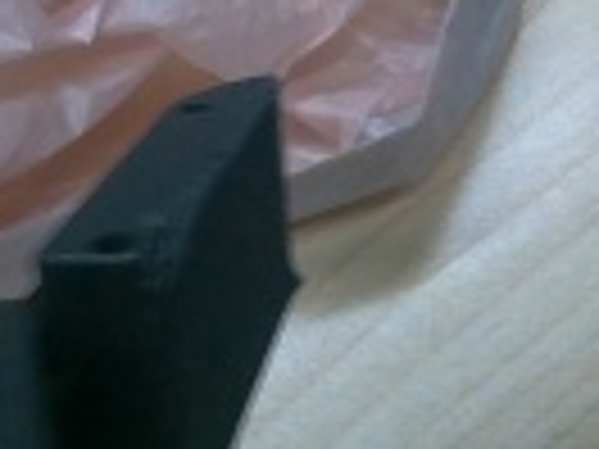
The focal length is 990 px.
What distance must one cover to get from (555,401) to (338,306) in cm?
3.6

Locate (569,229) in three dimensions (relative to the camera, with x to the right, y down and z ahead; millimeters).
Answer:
(43, 1, 154)

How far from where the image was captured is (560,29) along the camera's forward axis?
0.578 feet

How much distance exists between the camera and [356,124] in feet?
0.552

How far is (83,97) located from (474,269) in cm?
6.4

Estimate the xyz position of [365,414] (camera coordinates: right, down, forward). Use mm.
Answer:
(10, 27, 144)

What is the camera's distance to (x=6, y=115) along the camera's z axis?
0.148 m

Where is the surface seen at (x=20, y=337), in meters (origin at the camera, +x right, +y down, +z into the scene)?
(-0.019, 0.008, 0.074)

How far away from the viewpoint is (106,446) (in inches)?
3.14

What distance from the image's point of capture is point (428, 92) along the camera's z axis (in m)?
0.158

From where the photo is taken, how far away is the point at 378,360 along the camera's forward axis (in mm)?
148

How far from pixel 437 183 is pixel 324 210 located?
0.062 ft

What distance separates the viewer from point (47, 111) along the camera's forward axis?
150mm

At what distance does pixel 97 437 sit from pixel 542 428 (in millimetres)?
78

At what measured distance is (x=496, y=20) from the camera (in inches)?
6.58

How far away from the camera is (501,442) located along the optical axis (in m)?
0.139
